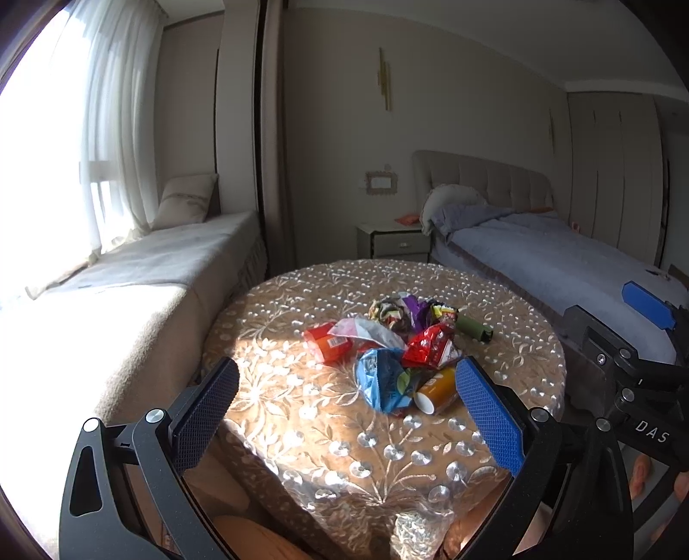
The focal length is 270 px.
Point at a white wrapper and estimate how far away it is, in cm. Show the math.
Pixel: (366, 329)
Opposite edges: (334, 324), (400, 338)
Span in pixels = √((400 − 334)² + (338 − 324)²) = 67 px
Real span ≈ 11.0 cm
Distance = focal length × real span ÷ span in pixels = 270 × 11.0 ÷ 67 = 44.3 cm
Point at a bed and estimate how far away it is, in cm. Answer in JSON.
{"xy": [560, 258], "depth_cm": 105.3}
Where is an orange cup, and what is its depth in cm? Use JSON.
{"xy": [437, 390], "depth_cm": 30.6}
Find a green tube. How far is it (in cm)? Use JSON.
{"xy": [473, 328], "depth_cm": 46.1}
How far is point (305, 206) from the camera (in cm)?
199.2
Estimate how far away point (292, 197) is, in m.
1.94
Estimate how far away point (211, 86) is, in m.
1.18
